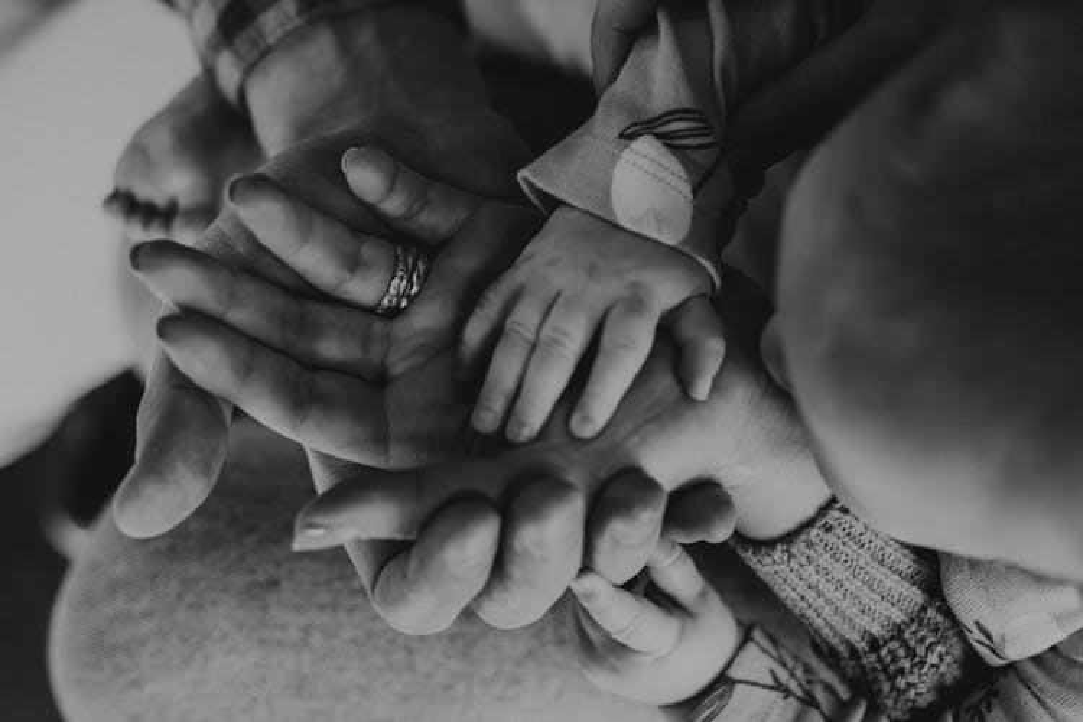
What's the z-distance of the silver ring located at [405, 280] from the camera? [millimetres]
368 mm

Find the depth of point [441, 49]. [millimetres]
452 mm

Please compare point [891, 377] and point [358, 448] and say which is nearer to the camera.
point [891, 377]

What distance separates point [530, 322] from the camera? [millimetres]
347 mm

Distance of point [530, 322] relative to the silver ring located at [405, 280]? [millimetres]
41 mm

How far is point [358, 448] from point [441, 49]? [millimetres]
159 mm

